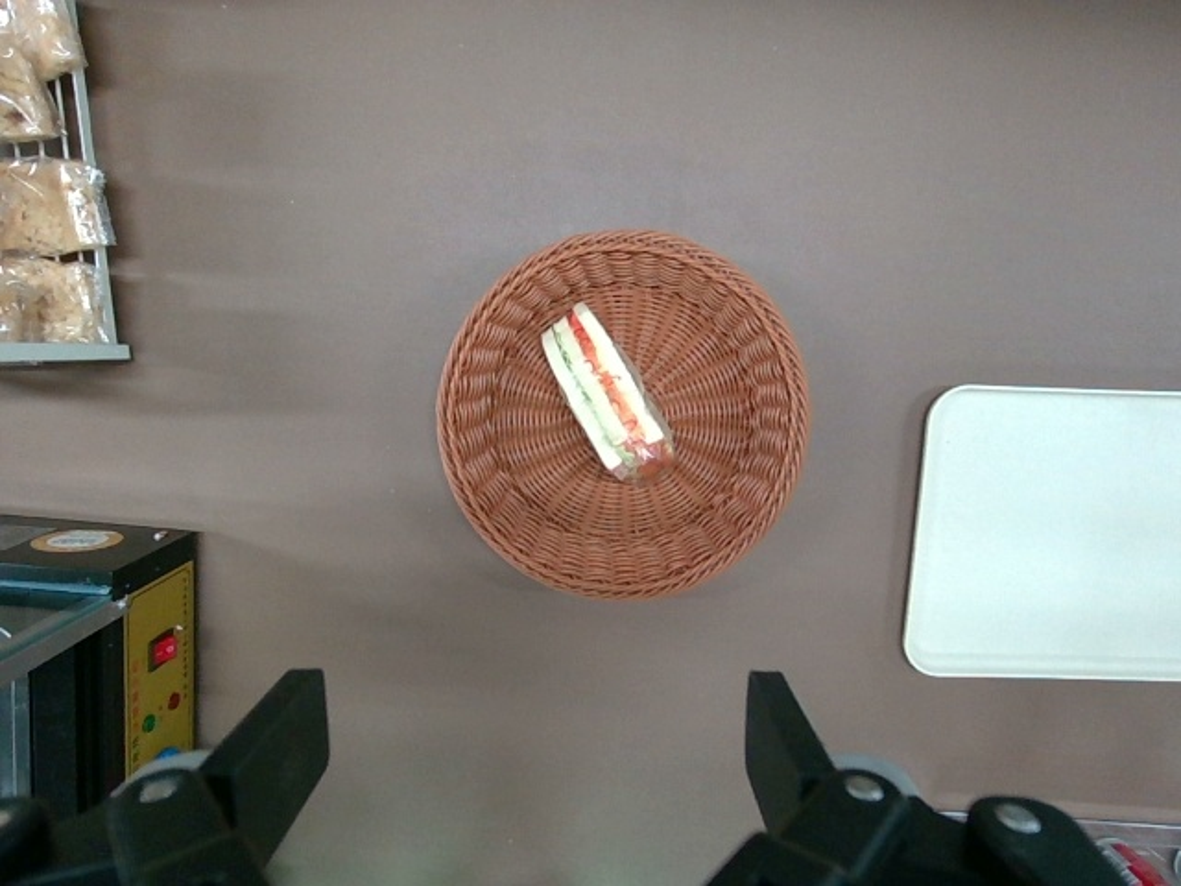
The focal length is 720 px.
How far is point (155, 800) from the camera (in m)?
0.102
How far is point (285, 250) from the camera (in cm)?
59.7
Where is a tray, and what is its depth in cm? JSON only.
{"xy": [1052, 536], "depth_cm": 63.9}
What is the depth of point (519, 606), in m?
0.645
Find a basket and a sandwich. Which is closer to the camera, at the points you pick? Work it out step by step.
Basket: pixel (739, 499), depth ~ 59.8 cm
Sandwich: pixel (604, 392), depth ~ 51.7 cm
Depths: 51.7 < 59.8
Closer to the camera: sandwich
